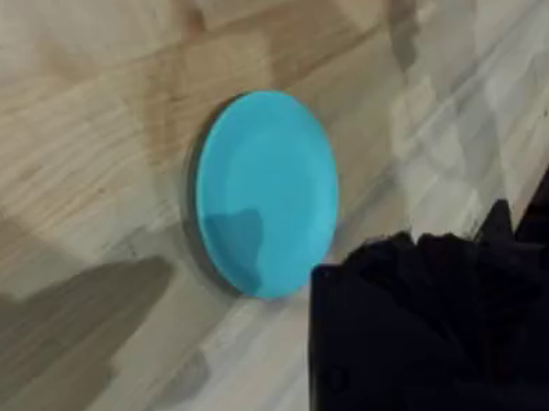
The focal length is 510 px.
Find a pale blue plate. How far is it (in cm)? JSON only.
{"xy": [266, 190], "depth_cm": 28.3}
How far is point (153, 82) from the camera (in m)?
0.231
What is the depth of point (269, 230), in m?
0.285
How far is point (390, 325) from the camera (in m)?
0.142
